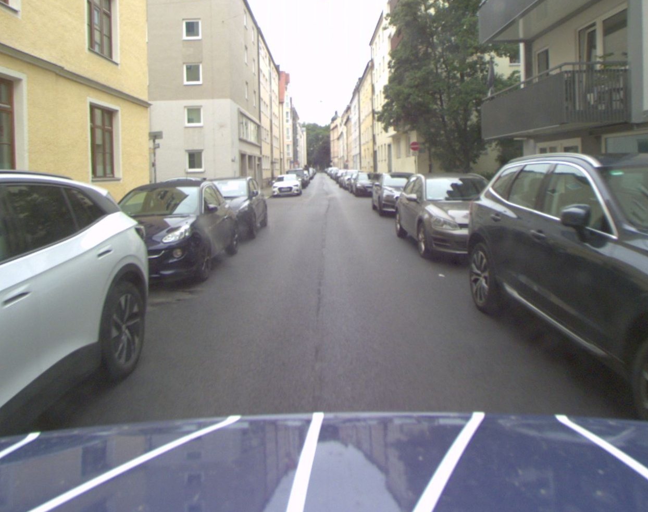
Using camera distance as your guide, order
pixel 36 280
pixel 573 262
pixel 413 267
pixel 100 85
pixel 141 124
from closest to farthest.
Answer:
pixel 36 280
pixel 573 262
pixel 413 267
pixel 100 85
pixel 141 124

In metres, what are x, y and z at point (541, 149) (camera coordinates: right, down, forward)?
(6.10, -3.00, 13.04)

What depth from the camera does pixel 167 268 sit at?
6.35 m

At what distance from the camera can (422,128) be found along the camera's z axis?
81.2ft

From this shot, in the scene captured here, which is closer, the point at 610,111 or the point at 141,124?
the point at 610,111

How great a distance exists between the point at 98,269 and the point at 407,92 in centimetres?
2330

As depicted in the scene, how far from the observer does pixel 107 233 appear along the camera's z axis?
395cm

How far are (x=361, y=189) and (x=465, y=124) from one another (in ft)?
29.1

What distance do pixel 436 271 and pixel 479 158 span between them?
65.0 ft

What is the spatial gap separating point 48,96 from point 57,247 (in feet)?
26.5

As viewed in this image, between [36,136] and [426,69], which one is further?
[426,69]

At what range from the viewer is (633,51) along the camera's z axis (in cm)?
850

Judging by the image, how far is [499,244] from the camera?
14.5 ft

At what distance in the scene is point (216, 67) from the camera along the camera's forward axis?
28.0m

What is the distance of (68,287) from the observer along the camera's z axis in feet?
10.1

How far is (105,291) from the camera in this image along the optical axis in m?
3.50

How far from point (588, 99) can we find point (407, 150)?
904 inches

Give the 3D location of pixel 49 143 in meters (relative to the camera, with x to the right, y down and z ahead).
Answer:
(-5.81, -2.38, 9.70)

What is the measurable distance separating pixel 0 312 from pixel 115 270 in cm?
123

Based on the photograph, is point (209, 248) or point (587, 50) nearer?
point (209, 248)

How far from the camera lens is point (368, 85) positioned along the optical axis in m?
58.4

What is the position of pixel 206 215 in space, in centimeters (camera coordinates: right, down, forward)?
(-184, -66, 737)

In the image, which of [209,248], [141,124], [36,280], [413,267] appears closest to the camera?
[36,280]
